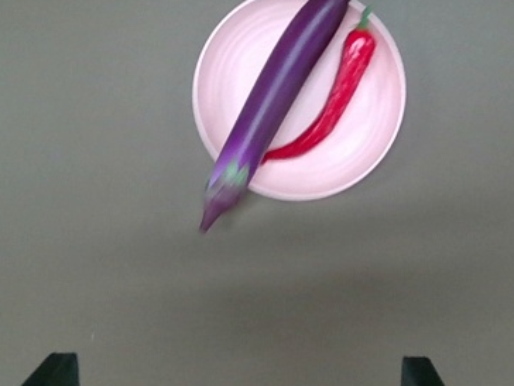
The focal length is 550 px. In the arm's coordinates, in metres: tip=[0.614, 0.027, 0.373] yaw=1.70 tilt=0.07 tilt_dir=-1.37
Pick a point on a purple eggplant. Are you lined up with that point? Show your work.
Purple eggplant: at (315, 26)
Where the gripper would land: (292, 189)
Offset right in the picture ≈ 0.023 m
Offset up in the picture ≈ 0.148 m
Picture right, in the arm's axes = (cos(yaw), sin(yaw)) = (cos(1.70), sin(1.70)) = (-0.129, 0.992)
Picture up, in the arm's axes = (-sin(yaw), cos(yaw)) = (-0.992, -0.129)
Move = offset right × picture right + offset up × picture up = 0.023 × (-0.129, 0.992) + 0.148 × (-0.992, -0.129) = (-0.150, 0.004) m
Target = tip + move = (0.614, 0.027) + (-0.150, 0.004) = (0.464, 0.031) m
Distance to move = √((-0.150)² + 0.004²) = 0.150 m
Lined up (within 0.02 m)? 0.150 ≥ 0.02, so no
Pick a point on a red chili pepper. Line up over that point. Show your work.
Red chili pepper: at (359, 47)
Where the gripper would land: (292, 189)
Offset right in the picture ≈ 0.062 m
Offset up in the picture ≈ 0.131 m
Picture right, in the arm's axes = (cos(yaw), sin(yaw)) = (cos(1.70), sin(1.70)) = (-0.129, 0.992)
Picture up, in the arm's axes = (-sin(yaw), cos(yaw)) = (-0.992, -0.129)
Move = offset right × picture right + offset up × picture up = 0.062 × (-0.129, 0.992) + 0.131 × (-0.992, -0.129) = (-0.138, 0.045) m
Target = tip + move = (0.614, 0.027) + (-0.138, 0.045) = (0.476, 0.072) m
Distance to move = √((-0.138)² + 0.045²) = 0.145 m
Lined up already (within 0.02 m)? 0.145 ≥ 0.02, so no
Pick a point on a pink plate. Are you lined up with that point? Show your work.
Pink plate: at (242, 40)
Where the gripper would land: (292, 189)
Offset right in the picture ≈ -0.046 m
Offset up in the picture ≈ 0.143 m
Picture right, in the arm's axes = (cos(yaw), sin(yaw)) = (cos(1.70), sin(1.70)) = (-0.129, 0.992)
Picture up, in the arm's axes = (-sin(yaw), cos(yaw)) = (-0.992, -0.129)
Move = offset right × picture right + offset up × picture up = -0.046 × (-0.129, 0.992) + 0.143 × (-0.992, -0.129) = (-0.136, -0.064) m
Target = tip + move = (0.614, 0.027) + (-0.136, -0.064) = (0.478, -0.037) m
Distance to move = √((-0.136)² + (-0.064)²) = 0.150 m
Lined up (within 0.02 m)? 0.150 ≥ 0.02, so no
